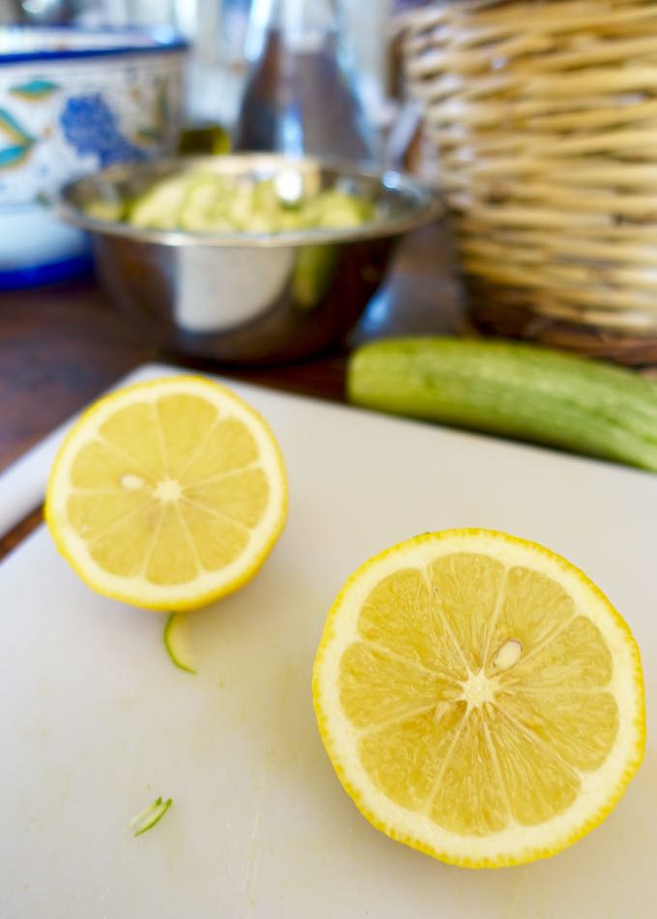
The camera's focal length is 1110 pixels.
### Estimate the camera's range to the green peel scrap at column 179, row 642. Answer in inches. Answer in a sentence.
The depth at the green peel scrap at column 179, row 642 is 9.4 in.

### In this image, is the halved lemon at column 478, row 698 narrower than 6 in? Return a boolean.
True

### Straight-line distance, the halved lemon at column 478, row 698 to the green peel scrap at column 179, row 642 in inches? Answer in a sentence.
Taking depth into account, the halved lemon at column 478, row 698 and the green peel scrap at column 179, row 642 are 2.7 in apart.

